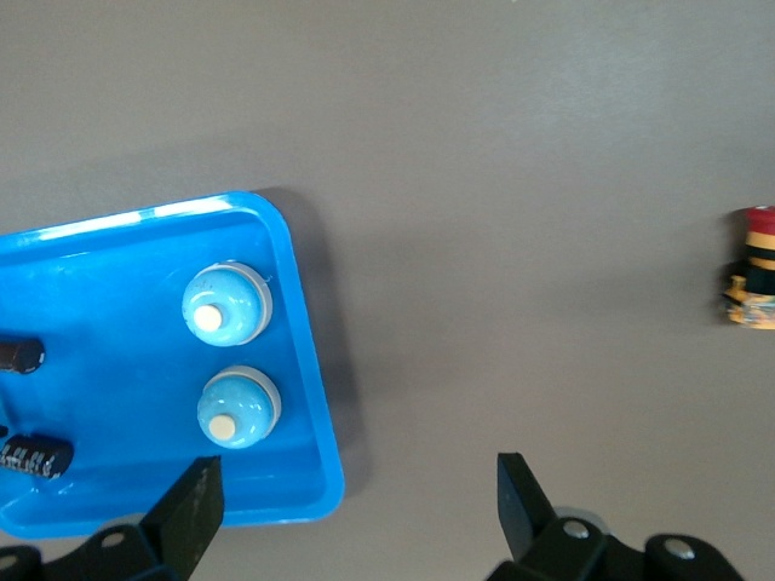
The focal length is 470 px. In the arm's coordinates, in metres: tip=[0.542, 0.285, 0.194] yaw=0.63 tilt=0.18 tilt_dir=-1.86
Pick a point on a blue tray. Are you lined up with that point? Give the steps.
Blue tray: pixel (92, 287)
Going straight down, the gripper lands at: (411, 313)
Offset right in the image ≈ -0.259 m
Offset up in the image ≈ 0.015 m
Image right, in the arm's axes = (cos(yaw), sin(yaw)) = (cos(0.63), sin(0.63)) = (0.808, 0.589)
Image up, in the arm's axes = (-sin(yaw), cos(yaw)) = (-0.589, 0.808)
Move = offset right · image right + offset up · image up = -0.259 · (0.808, 0.589) + 0.015 · (-0.589, 0.808) = (-0.218, -0.140) m
Goal = tip + move = (0.542, 0.285) + (-0.218, -0.140) = (0.324, 0.145) m
Length of the move = √((-0.218)² + (-0.140)²) = 0.259 m
Lined up (within 0.02 m)? 0.259 ≥ 0.02, so no
